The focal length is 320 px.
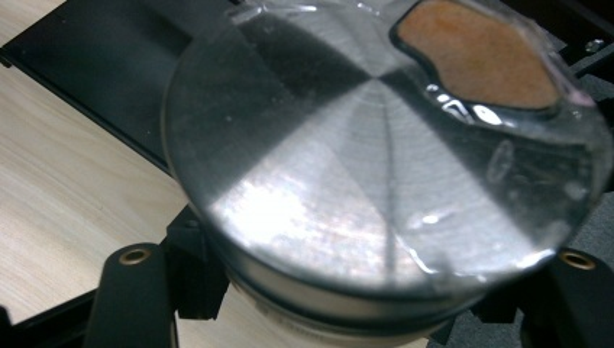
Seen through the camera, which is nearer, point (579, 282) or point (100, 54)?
point (579, 282)

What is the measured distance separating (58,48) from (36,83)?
51mm

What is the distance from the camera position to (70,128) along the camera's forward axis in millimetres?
319

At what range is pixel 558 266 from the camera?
0.217 ft

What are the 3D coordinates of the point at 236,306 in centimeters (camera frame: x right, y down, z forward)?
(-7.2, 13.7, 32.5)

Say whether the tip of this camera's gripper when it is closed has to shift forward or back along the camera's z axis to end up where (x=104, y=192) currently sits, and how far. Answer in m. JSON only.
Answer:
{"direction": "forward", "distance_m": 0.214}

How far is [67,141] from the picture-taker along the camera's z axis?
1.044ft

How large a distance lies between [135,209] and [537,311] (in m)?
0.35

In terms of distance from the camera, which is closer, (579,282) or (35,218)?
(579,282)

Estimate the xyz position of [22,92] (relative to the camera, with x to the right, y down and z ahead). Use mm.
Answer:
(-288, -83, 318)

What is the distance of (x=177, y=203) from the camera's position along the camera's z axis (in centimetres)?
33.6

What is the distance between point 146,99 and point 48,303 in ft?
0.70

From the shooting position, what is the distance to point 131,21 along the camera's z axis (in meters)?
0.32

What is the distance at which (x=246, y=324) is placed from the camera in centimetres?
32.2

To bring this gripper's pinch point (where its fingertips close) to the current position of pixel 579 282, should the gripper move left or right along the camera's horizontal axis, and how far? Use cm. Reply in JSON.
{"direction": "right", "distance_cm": 4.6}

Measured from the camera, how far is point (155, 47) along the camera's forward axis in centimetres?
31.4

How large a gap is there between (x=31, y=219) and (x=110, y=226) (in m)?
0.07

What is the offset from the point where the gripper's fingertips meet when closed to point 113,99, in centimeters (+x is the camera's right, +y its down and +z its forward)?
(-19.1, -7.7, 18.4)

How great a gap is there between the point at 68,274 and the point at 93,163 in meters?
0.11

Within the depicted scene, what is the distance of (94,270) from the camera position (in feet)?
1.02

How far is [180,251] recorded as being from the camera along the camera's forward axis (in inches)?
3.02

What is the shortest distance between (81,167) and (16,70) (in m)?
0.12

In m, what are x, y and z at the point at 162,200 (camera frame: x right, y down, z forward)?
(-0.153, 0.029, 0.335)

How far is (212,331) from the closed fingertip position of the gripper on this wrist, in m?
0.27

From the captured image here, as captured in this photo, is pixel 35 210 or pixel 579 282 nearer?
pixel 579 282
